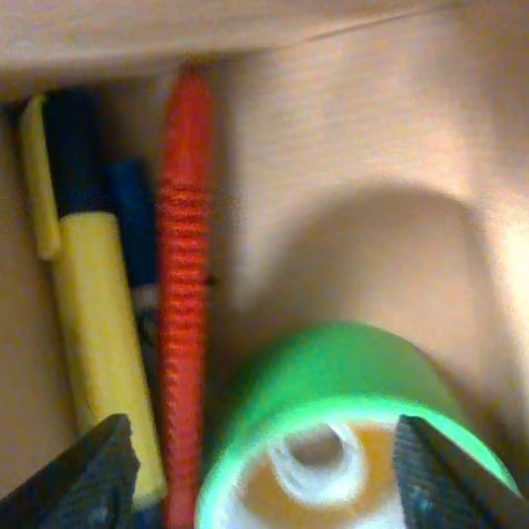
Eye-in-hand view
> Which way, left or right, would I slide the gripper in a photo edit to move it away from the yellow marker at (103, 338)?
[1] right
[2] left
[1]
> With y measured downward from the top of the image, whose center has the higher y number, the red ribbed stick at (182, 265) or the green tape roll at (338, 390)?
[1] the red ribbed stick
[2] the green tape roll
[2]
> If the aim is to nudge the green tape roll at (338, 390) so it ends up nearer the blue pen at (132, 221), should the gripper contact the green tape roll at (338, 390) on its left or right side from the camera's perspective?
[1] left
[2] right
[2]
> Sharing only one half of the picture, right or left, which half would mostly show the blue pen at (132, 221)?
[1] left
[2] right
[1]
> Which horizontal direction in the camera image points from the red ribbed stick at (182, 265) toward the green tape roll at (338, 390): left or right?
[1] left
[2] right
[2]
